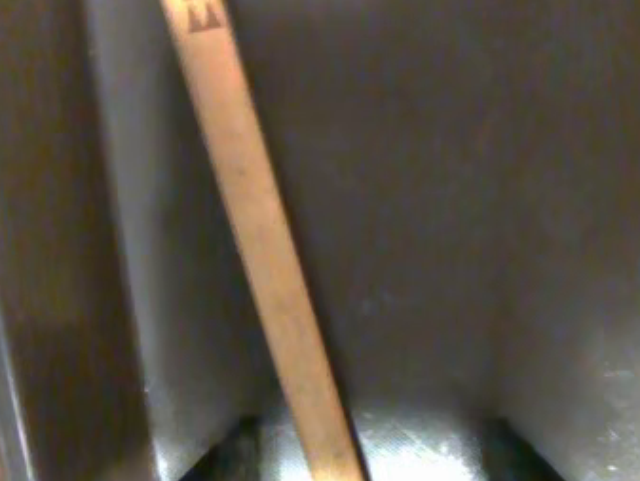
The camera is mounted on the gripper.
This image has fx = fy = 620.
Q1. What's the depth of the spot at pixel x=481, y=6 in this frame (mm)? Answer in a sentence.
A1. Looking through the camera, the spot at pixel x=481, y=6 is about 79mm away.

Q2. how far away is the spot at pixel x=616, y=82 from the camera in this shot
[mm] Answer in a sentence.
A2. Along the camera's viewing axis, the spot at pixel x=616, y=82 is 79mm out.

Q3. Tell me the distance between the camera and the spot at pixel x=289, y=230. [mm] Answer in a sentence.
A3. The range from the camera to the spot at pixel x=289, y=230 is 88mm.

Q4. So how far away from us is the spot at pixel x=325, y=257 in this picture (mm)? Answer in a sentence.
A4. The z-distance from the camera to the spot at pixel x=325, y=257 is 89mm.

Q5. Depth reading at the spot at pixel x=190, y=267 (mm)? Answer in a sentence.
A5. The estimated depth of the spot at pixel x=190, y=267 from the camera is 91mm.

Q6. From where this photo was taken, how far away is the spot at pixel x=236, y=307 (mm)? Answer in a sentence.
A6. The picture puts the spot at pixel x=236, y=307 at a depth of 91mm.

